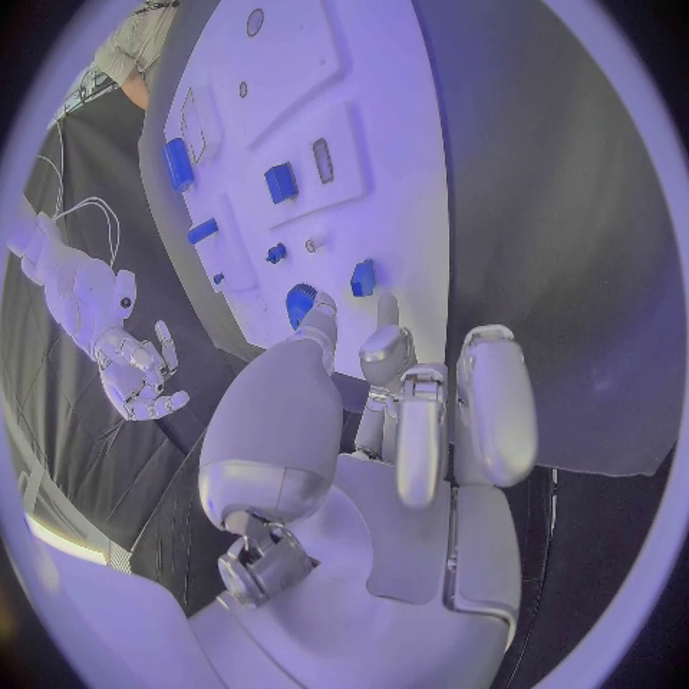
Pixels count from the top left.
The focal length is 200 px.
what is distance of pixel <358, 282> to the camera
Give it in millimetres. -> Its depth is about 135 millimetres.
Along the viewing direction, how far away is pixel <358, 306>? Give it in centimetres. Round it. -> Depth: 18 centimetres.
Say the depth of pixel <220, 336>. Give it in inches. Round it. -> The depth is 21 inches.
